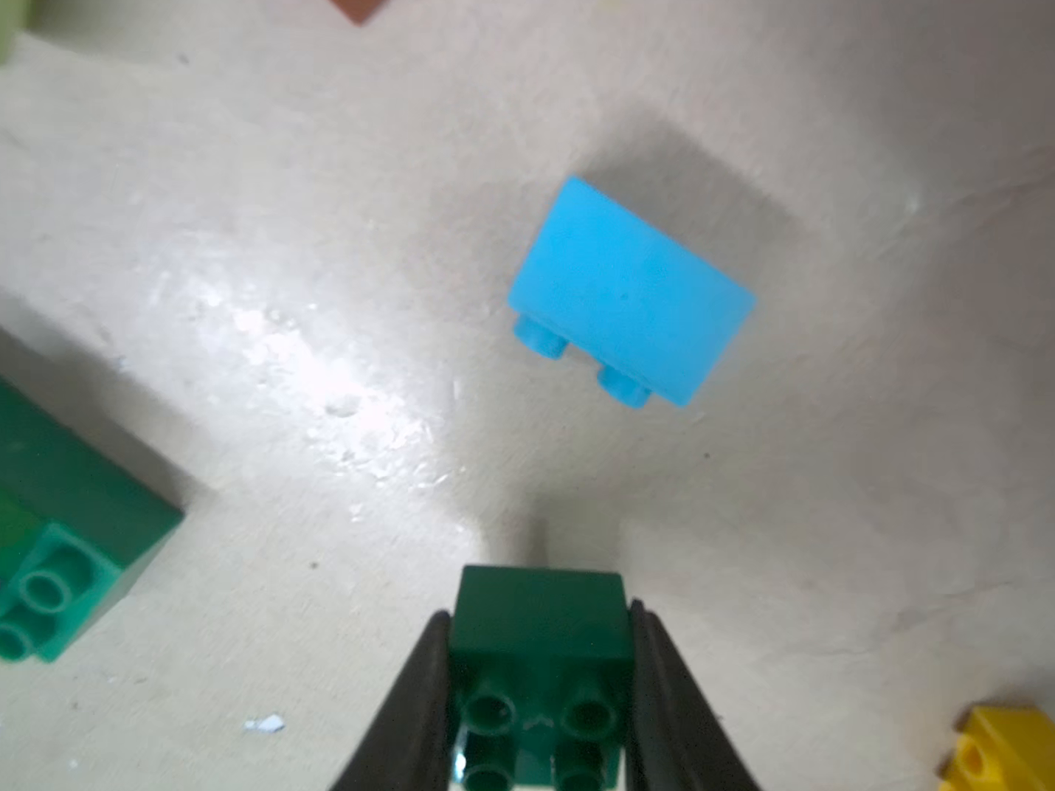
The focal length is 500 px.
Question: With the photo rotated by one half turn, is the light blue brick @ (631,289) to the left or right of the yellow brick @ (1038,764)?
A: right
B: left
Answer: A

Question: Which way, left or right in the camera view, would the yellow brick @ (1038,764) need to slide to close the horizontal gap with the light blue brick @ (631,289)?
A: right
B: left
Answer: B

